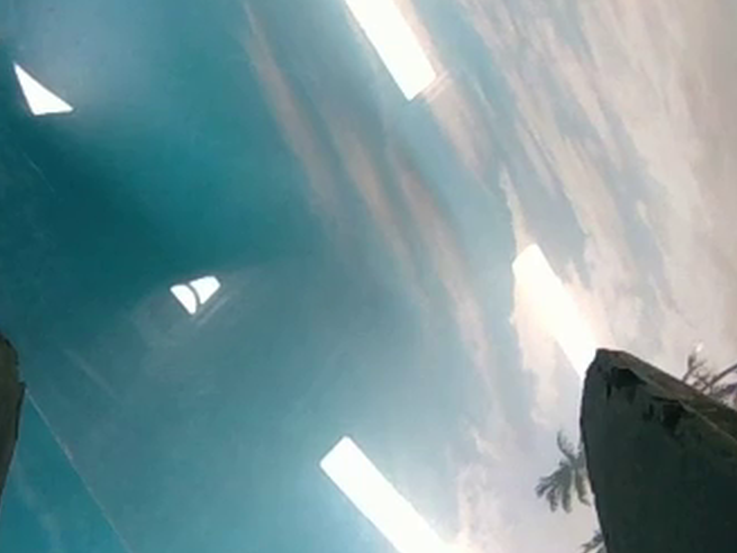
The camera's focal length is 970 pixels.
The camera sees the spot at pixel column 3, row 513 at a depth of 160 mm.
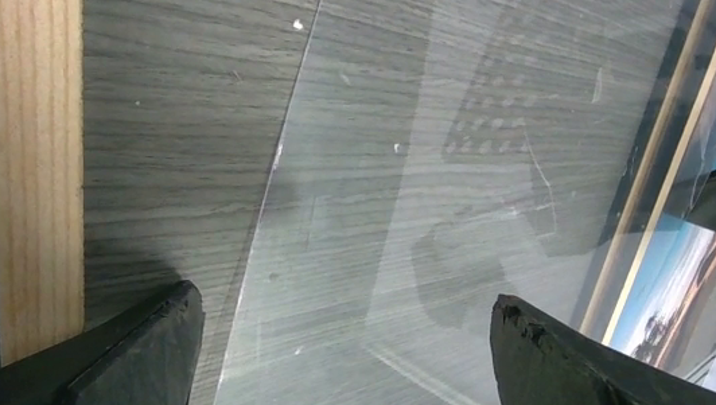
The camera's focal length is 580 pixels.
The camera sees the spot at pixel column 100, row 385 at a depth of 91 mm.
